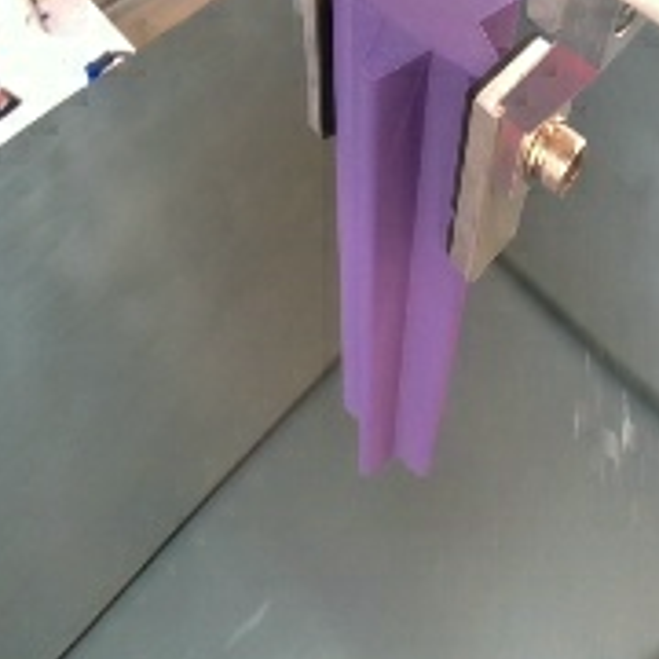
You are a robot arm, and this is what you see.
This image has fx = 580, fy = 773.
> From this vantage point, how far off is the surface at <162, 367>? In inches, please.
14.9
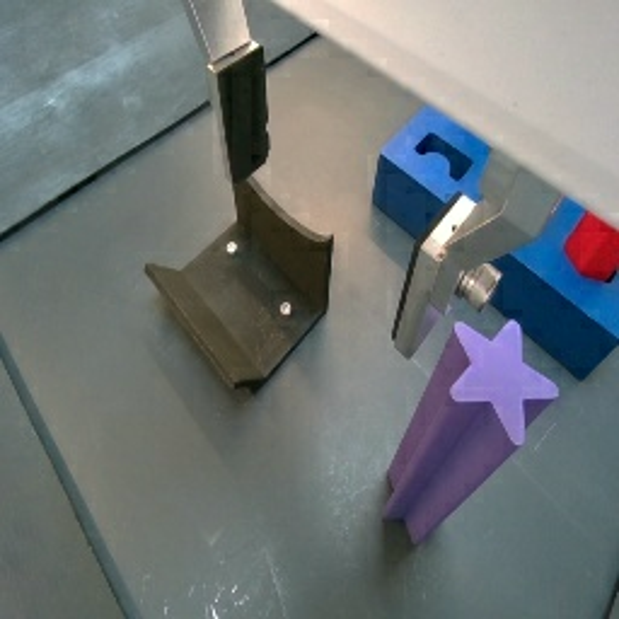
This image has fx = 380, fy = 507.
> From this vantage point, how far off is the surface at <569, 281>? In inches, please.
11.7
